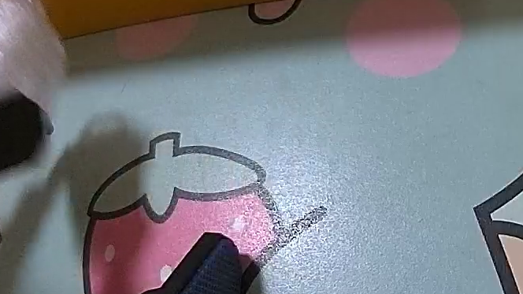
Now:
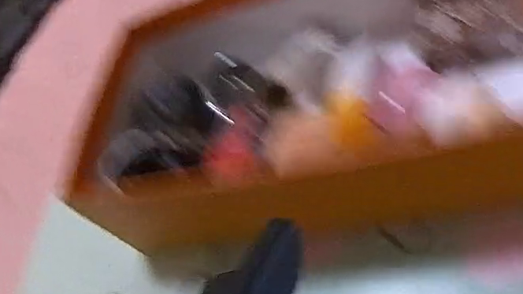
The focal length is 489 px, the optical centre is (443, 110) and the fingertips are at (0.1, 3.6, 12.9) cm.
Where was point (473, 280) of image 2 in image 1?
[355, 66]
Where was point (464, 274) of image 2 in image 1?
[344, 58]
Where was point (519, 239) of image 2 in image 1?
[421, 20]
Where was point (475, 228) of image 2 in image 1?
[364, 6]
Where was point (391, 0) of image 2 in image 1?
out of view
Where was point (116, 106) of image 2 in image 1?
out of view
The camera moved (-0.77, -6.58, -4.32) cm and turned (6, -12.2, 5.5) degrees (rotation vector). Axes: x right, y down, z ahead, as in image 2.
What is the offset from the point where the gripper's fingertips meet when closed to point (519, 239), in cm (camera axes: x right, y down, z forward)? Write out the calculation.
Same point in image 1: (421, 20)
Lens distortion: small
With the camera's turn undone = (421, 20) rotated by (-6, 12.2, -5.5) degrees = (519, 69)
Shift in y = 69 − 239 = -170 px
Pixels from centre = 69 − 110 = -41 px
Depth = (focal length × move down − pixels from centre × move ahead) / shift = (489 × (-6.58) − (-41) × (-4.32)) / (-170) = (-3217.62 − 177.12) / (-170) = -3394.74 / (-170) = 20.0 cm
Right of the camera ≈ 3.2 cm
Down from the camera ≈ 5.5 cm
Offset = (right, down, depth) − fingertips = (3.2, 5.5, 20.0) − (0.1, 3.6, 12.9) = (3.1, 1.9, 7.1) cm
If I closed now, would that point be between the fingertips? no
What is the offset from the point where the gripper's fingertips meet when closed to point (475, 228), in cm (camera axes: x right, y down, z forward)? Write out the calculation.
Same point in image 1: (364, 6)
Lens distortion: small
With the camera's turn undone = (364, 6) rotated by (-6, 12.2, -5.5) degrees = (462, 62)
Shift in y = 62 − 228 = -166 px
Pixels from centre = 62 − 110 = -48 px
Depth = (focal length × move down − pixels from centre × move ahead) / shift = (489 × (-6.58) − (-48) × (-4.32)) / (-166) = (-3217.62 − 207.36) / (-166) = -3424.98 / (-166) = 20.6 cm
Right of the camera = (x − centre x) × depth / focal length = (475 − 443) × 20.6 / 489 = 1.3 cm
Down from the camera = (y − centre y) × depth / focal length = (228 − 110) × 20.6 / 489 = 5.0 cm
Offset = (right, down, depth) − fingertips = (1.3, 5.0, 20.6) − (0.1, 3.6, 12.9) = (1.2, 1.4, 7.7) cm
If I closed now, would that point be between the fingertips? no
